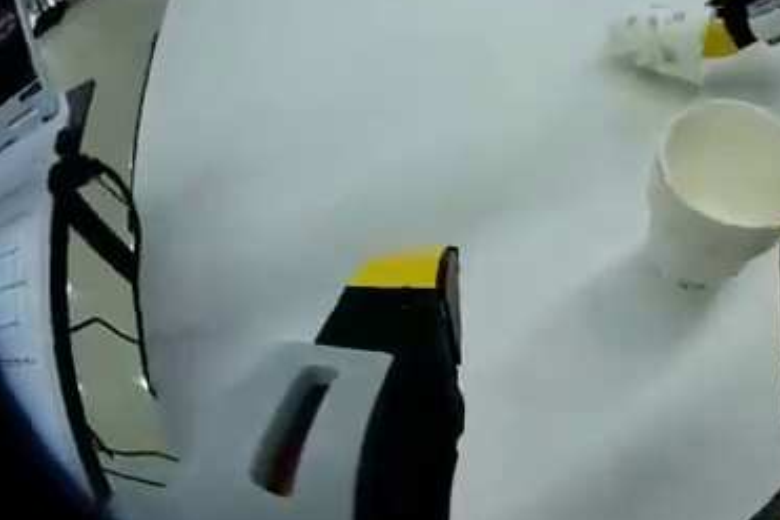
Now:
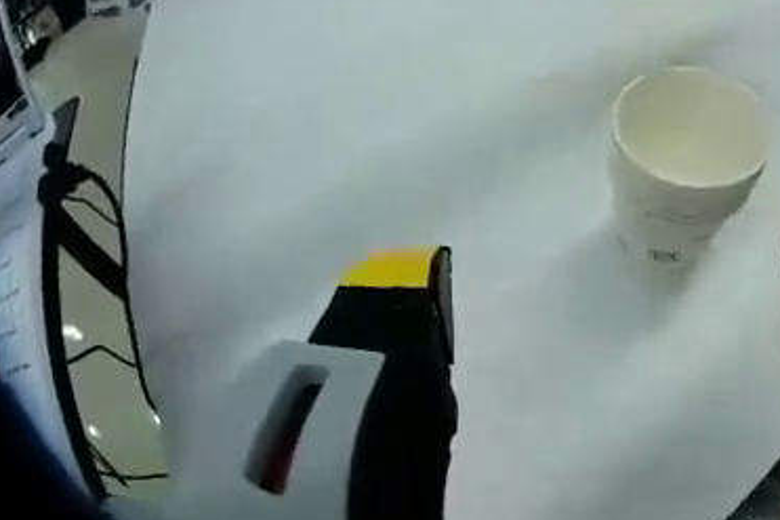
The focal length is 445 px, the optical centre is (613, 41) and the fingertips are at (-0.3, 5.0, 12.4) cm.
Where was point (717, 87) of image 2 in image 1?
[763, 125]
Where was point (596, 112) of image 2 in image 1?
[630, 134]
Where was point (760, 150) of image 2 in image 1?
out of view
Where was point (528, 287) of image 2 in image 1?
[554, 307]
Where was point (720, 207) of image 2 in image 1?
[753, 244]
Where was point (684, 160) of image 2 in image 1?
[725, 197]
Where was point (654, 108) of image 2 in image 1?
[701, 143]
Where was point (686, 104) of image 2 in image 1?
[733, 141]
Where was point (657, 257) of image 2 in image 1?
[685, 287]
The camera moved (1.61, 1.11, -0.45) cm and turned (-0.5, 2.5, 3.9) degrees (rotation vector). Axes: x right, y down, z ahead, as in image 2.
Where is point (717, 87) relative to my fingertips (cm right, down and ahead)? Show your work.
Match in image 1: (763, 125)
Lens distortion: too large to triangulate
Depth: about 21.7 cm
Right of the camera = (x - centre x) * depth / focal length = (717 - 613) * 21.7 / 445 = 5.1 cm
Down from the camera = (y - centre y) * depth / focal length = (87 - 41) * 21.7 / 445 = 2.2 cm
From the fingertips = (right, down, depth) - fingertips = (5.1, 2.2, 21.7) - (-0.3, 5.0, 12.4) = (5.4, -2.8, 9.3) cm
Would closing now pinch that exact spot? no
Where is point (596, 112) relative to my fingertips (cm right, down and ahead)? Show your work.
Match in image 1: (630, 134)
Lens distortion: small
Without the rotation = (630, 134) rotated by (0.5, -2.5, -3.9) degrees = (617, 129)
Disparity in x = 617 - 596 = 21 px
Pixels from centre = 617 - 613 = 4 px
Depth = (focal length * move right - pixels from centre * move ahead) / disparity = (445 * 1.61 - 4 * (-0.45)) / 21 = (716.45 - (-1.8)) / 21 = 718.25 / 21 = 34.2 cm
Right of the camera = (x - centre x) * depth / focal length = (596 - 613) * 34.2 / 445 = -1.3 cm
Down from the camera = (y - centre y) * depth / focal length = (112 - 41) * 34.2 / 445 = 5.5 cm
From the fingertips = (right, down, depth) - fingertips = (-1.3, 5.5, 34.2) - (-0.3, 5.0, 12.4) = (-1.0, 0.5, 21.8) cm
Would closing now pinch that exact spot? no
